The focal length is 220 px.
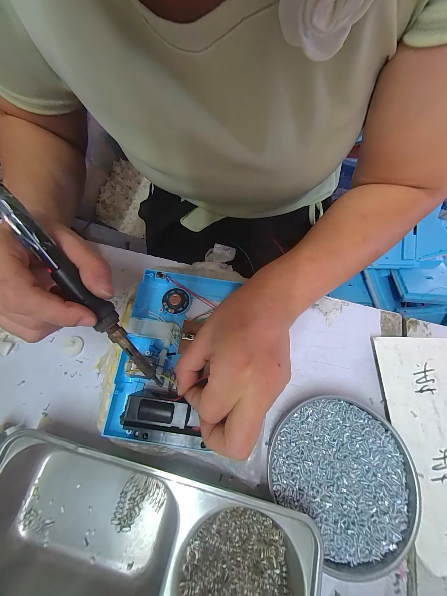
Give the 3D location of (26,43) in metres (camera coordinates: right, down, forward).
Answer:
(-0.172, -0.223, 0.190)

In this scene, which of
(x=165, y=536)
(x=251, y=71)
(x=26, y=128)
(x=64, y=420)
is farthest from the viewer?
(x=26, y=128)

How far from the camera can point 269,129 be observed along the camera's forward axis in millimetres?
180

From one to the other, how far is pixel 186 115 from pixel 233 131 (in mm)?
41

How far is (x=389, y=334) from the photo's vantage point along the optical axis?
0.272m

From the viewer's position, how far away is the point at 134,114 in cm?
18.5

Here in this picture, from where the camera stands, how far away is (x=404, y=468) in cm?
20.8

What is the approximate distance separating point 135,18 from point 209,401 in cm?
26.3

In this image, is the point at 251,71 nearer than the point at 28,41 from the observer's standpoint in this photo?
Yes

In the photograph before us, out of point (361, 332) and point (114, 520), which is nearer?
point (114, 520)

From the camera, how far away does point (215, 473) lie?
0.221m

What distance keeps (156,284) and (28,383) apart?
0.179 metres

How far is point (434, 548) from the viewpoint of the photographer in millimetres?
198

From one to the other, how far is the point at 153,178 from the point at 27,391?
27.9 centimetres

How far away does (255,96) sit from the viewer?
16.7 centimetres

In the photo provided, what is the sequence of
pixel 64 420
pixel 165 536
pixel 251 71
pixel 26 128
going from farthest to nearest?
pixel 26 128 > pixel 64 420 > pixel 165 536 > pixel 251 71

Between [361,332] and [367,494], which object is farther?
[361,332]

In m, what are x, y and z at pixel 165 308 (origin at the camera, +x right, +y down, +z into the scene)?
(-0.062, 0.011, 0.232)

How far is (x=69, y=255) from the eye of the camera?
0.162m

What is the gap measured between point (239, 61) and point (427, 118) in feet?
0.492

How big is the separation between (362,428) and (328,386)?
1.83 inches

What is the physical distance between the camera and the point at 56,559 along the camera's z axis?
19.6 cm

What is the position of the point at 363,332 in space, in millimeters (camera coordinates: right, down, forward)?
(175, 44, 273)
